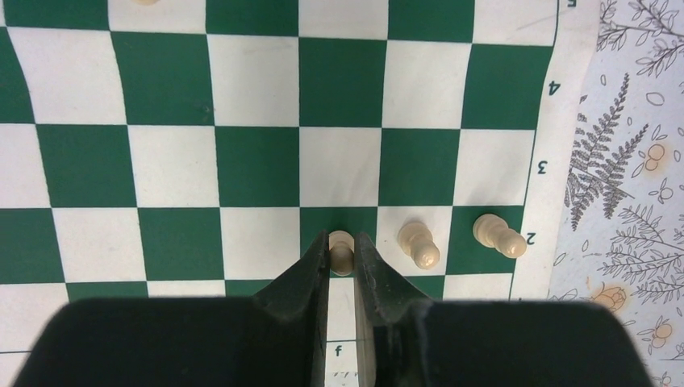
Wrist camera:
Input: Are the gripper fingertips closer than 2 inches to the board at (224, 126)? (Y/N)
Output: N
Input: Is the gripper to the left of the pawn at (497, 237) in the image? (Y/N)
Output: Y
